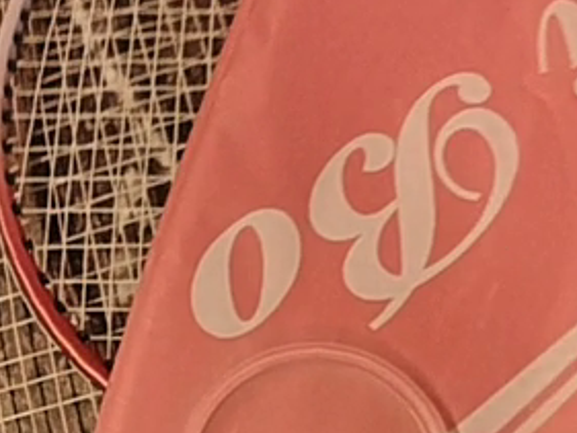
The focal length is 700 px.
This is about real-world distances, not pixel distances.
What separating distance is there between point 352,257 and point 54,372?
3.54 inches

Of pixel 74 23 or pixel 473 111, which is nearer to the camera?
pixel 473 111

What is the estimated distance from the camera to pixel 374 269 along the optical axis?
18.2cm

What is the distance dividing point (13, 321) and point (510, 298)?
0.141 meters

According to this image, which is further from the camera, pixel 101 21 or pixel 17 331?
pixel 101 21

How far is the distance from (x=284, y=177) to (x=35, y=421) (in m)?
0.099

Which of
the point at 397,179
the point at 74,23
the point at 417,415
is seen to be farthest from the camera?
the point at 74,23

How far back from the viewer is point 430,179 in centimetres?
19.2

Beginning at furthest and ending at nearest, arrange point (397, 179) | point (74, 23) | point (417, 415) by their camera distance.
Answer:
1. point (74, 23)
2. point (397, 179)
3. point (417, 415)

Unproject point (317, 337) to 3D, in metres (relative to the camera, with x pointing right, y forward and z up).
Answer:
(0.007, 0.175, -0.030)

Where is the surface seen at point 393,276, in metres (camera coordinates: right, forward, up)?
(0.027, 0.182, -0.015)

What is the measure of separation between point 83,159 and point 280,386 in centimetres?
9.3

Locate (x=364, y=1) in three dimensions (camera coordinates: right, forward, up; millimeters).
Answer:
(22, 205, 65)

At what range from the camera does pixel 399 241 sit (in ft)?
0.610

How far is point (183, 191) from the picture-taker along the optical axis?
0.599 ft

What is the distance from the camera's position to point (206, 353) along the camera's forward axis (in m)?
0.170

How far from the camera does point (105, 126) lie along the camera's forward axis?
212mm

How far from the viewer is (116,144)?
0.210 meters

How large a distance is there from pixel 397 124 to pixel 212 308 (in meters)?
0.073

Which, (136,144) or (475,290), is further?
(136,144)

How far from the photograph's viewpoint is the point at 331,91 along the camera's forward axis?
19.7cm

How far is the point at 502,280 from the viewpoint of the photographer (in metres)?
0.182

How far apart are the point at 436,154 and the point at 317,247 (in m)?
0.044
